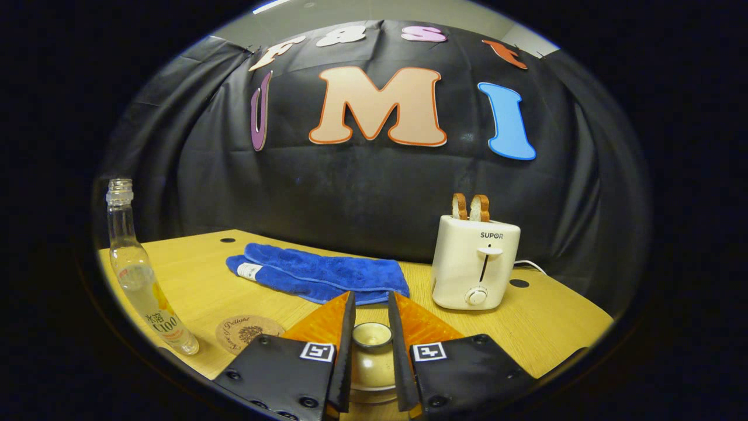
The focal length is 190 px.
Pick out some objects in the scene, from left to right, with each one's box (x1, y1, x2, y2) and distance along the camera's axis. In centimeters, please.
blue towel: [226, 243, 410, 305]; 31.3 cm
purple letter cutout: [250, 71, 272, 151]; 50.4 cm
orange letter cutout: [309, 67, 446, 147]; 41.9 cm
white toaster: [432, 215, 520, 310]; 24.1 cm
bread slice: [452, 192, 468, 220]; 32.5 cm
bread slice: [469, 195, 490, 222]; 32.4 cm
blue letter cutout: [477, 82, 536, 160]; 38.4 cm

